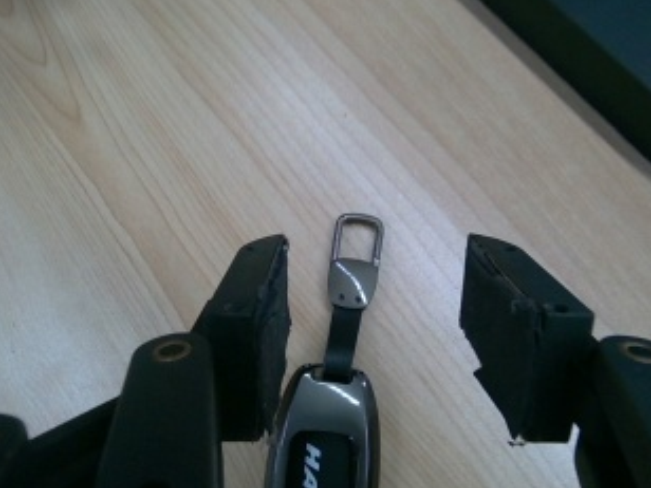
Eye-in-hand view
the car key fob at pixel <322, 436> distance to camera (cm)	16.6
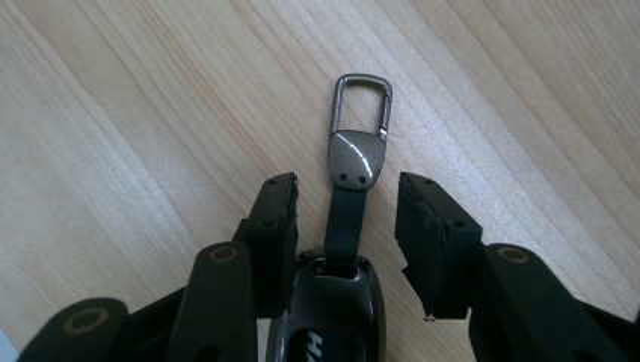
the silver metal clasp at pixel <361, 113> distance to camera (cm)	12.6
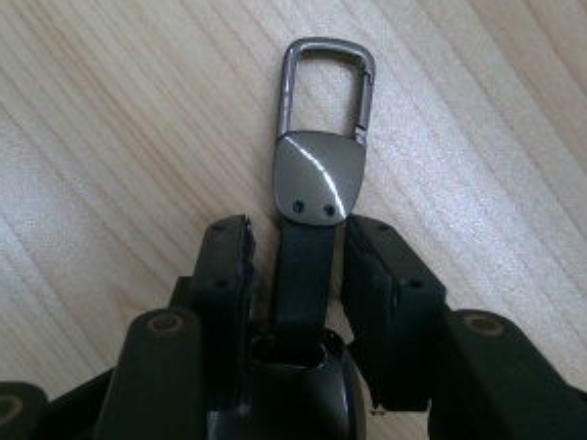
the dark metal carabiner key fob at pixel <315, 174> distance to camera (cm)	8.5
